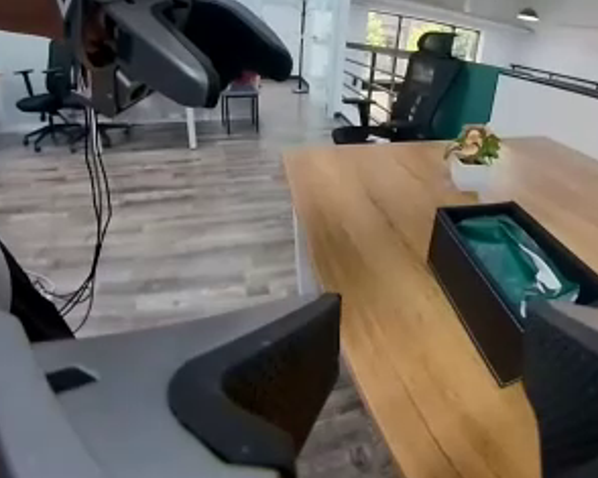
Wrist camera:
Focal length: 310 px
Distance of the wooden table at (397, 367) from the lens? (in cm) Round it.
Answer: It's about 31 cm away.
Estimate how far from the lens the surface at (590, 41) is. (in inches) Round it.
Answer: Estimated at 128 in.
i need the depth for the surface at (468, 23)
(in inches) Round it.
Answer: Depth: 163 in.
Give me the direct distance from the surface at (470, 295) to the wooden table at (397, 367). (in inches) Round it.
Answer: 4 in or so.
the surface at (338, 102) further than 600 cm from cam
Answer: no
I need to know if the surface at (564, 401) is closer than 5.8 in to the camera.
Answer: yes
